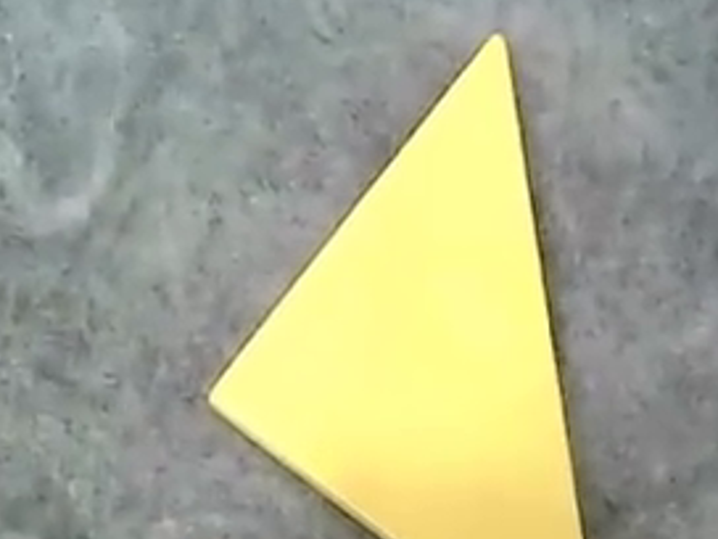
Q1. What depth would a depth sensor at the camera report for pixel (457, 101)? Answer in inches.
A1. 7.2 inches

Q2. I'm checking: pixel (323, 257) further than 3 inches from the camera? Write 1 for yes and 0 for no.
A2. 1

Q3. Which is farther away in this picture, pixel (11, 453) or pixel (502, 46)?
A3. pixel (502, 46)

